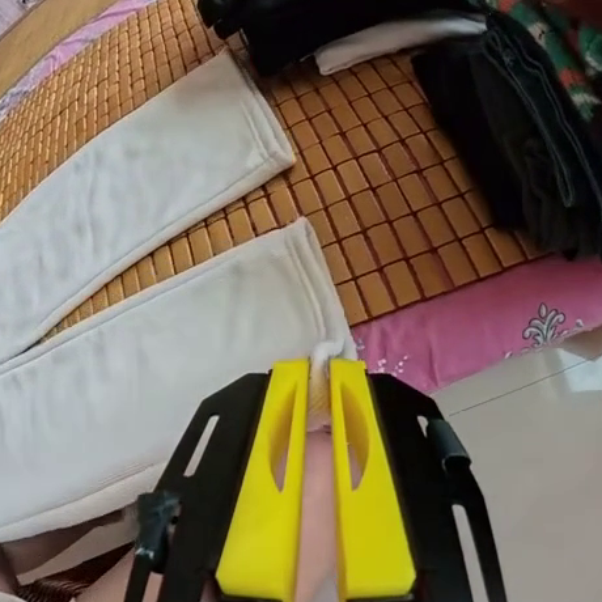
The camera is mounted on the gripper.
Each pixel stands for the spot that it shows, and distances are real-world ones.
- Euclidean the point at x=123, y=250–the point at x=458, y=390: 720 mm
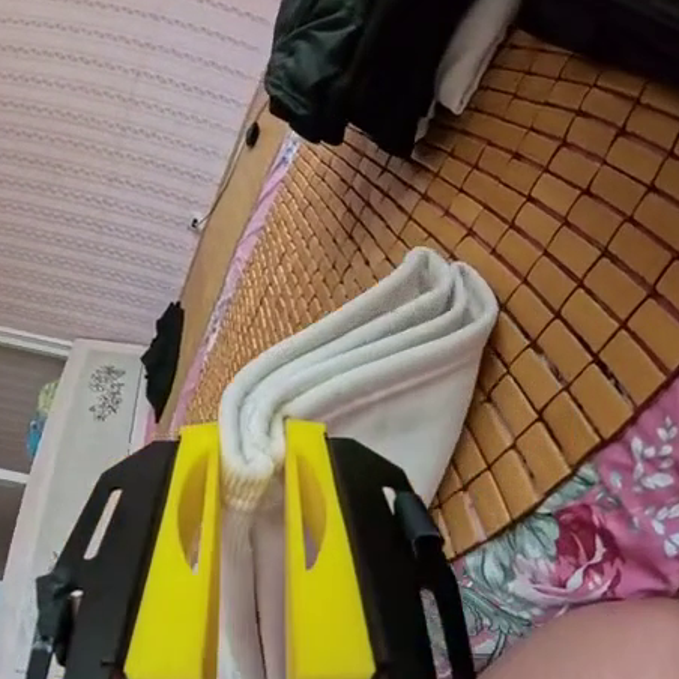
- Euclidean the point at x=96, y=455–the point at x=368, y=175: 1735 mm
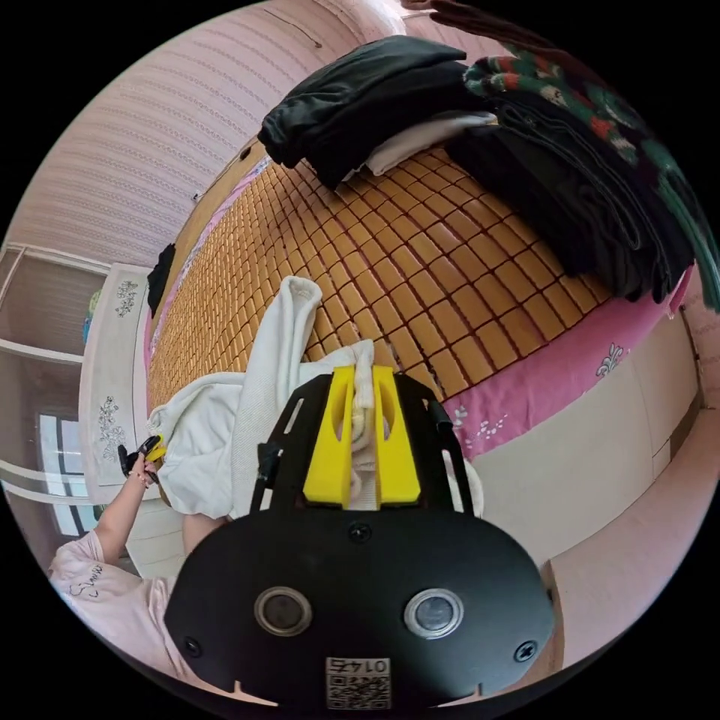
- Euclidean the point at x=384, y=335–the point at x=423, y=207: 164 mm
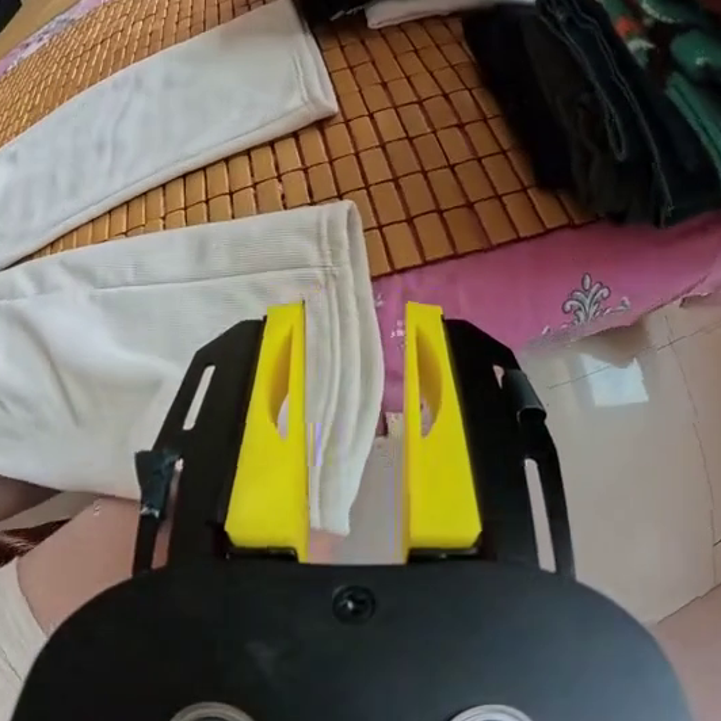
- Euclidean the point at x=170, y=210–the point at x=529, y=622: 396 mm
